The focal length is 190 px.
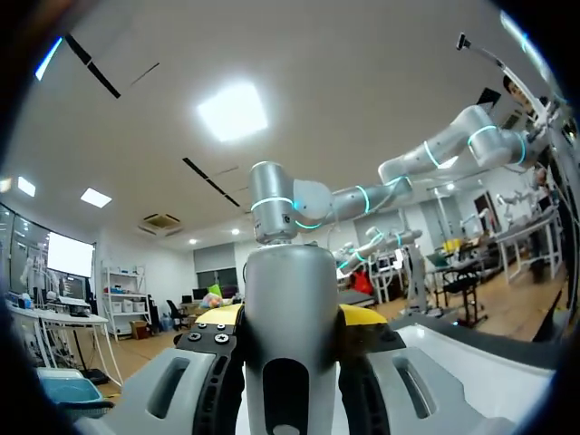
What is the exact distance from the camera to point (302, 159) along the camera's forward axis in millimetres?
2685

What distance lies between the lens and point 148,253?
4015 millimetres

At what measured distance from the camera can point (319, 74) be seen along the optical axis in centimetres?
141.0

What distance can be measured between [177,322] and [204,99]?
17.427 ft

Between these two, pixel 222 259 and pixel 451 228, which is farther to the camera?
pixel 222 259

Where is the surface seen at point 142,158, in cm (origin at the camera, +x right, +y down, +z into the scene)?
(-196.0, -85.7, 179.0)

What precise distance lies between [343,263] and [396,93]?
200.8cm

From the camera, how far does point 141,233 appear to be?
3731 mm

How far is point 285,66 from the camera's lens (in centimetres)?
128.6

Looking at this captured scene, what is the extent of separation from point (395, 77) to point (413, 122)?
91.8 centimetres

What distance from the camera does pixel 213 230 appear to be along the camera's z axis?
450.4cm

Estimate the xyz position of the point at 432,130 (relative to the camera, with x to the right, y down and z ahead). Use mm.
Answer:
(2189, -1484, 2188)

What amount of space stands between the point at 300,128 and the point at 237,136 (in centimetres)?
74.9

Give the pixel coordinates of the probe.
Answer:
(290,317)

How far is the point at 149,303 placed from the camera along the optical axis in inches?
135.69

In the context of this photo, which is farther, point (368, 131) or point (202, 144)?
point (368, 131)

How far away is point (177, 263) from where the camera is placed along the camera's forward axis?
497.9cm

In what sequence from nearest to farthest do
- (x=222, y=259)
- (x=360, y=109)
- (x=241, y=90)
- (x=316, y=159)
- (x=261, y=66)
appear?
(x=261, y=66) < (x=241, y=90) < (x=360, y=109) < (x=316, y=159) < (x=222, y=259)
